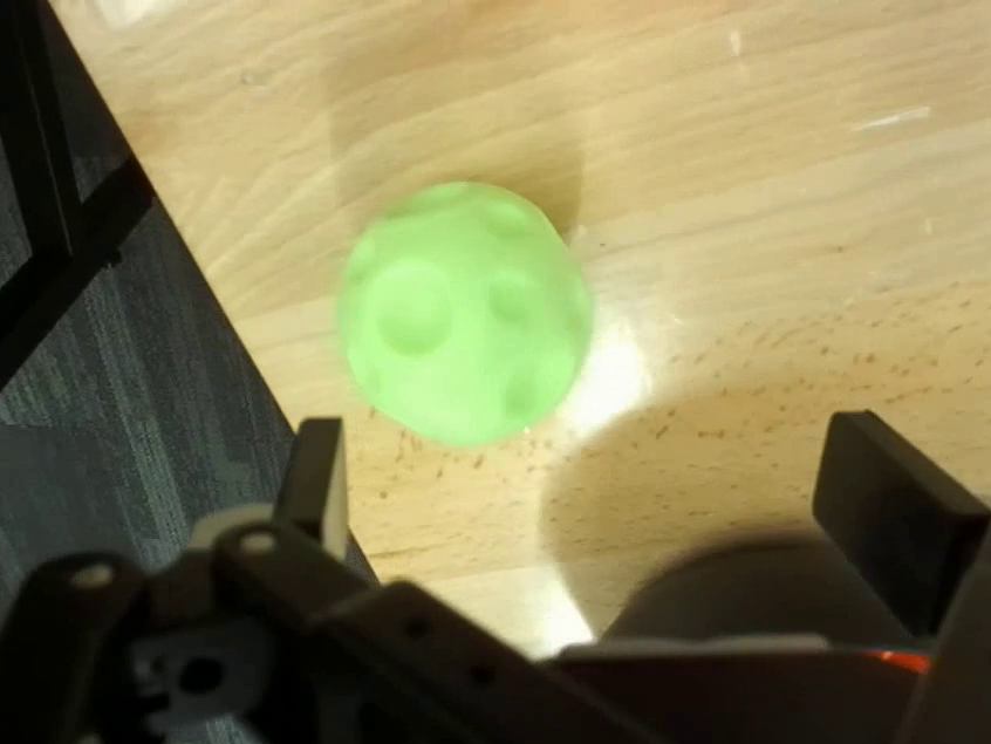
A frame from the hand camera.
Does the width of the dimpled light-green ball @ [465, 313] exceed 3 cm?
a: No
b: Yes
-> b
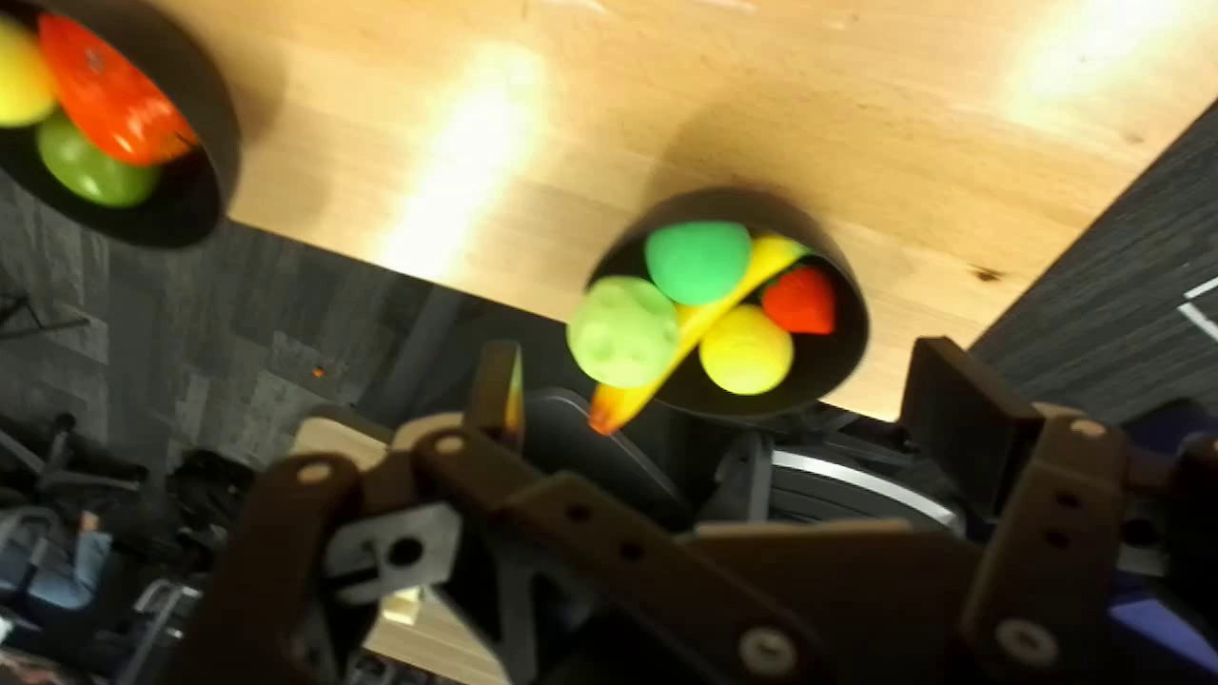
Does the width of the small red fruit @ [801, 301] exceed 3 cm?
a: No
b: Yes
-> b
